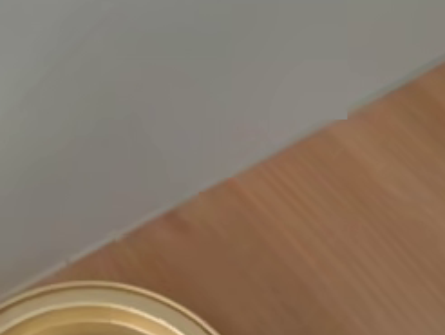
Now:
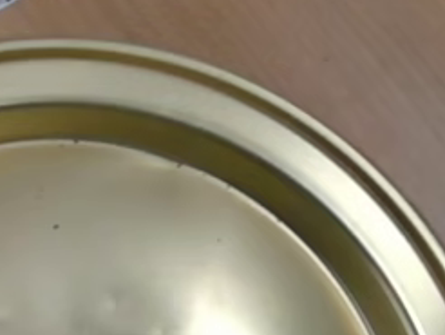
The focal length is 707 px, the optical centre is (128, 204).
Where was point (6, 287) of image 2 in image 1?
out of view
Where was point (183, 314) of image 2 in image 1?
out of view
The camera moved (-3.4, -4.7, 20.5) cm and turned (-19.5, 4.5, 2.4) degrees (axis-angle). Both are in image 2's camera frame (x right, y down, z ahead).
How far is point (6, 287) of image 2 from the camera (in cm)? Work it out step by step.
Same point in image 1: out of view, so can't triangulate
Estimated depth: about 13.6 cm
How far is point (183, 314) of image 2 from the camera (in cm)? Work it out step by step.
Same point in image 1: out of view, so can't triangulate
Estimated depth: about 13.5 cm
